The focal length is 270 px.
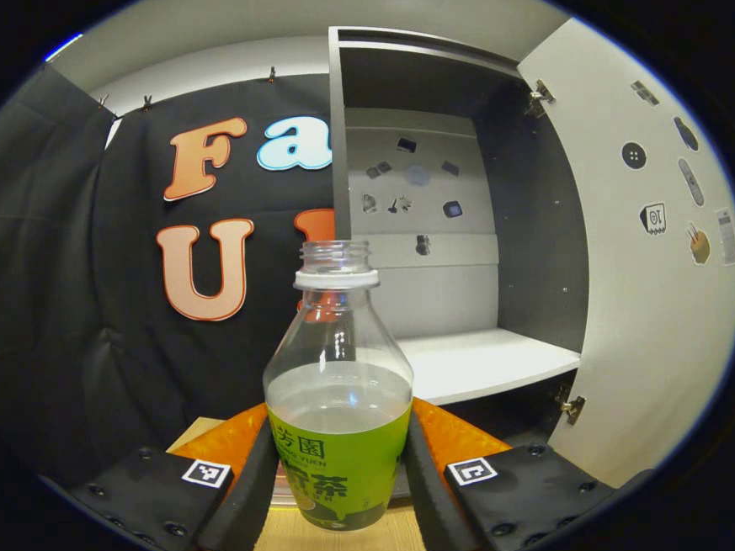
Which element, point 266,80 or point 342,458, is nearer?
point 342,458

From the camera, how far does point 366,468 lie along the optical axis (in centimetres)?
8.5

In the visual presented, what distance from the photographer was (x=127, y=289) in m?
0.579

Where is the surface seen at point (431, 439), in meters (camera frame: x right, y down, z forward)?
(0.029, 0.078, 0.091)

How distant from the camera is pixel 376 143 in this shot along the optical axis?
0.540 meters

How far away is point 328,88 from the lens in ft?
2.357

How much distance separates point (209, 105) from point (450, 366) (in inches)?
43.86

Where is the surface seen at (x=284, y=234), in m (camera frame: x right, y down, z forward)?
(-0.209, -0.120, 0.654)

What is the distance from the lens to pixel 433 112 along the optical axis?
0.549 meters

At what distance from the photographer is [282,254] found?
0.652 m

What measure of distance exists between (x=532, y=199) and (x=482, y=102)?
293 millimetres

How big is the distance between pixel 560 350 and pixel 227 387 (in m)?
0.815

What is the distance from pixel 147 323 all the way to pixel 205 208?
0.456 m

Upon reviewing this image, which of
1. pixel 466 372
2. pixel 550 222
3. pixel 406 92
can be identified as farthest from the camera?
pixel 406 92

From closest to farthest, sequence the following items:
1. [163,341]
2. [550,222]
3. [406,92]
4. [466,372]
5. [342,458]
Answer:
[342,458] < [466,372] < [550,222] < [406,92] < [163,341]

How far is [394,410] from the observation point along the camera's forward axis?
3.64 inches

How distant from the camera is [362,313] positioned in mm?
105

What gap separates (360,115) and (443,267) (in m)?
0.448

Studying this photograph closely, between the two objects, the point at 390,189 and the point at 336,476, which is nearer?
the point at 336,476

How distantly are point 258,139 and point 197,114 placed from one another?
1.049ft

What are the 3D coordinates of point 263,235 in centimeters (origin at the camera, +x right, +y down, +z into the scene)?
(-26.5, -11.9, 64.9)

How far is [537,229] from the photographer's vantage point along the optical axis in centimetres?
42.4

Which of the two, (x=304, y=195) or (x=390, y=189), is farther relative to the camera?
(x=304, y=195)
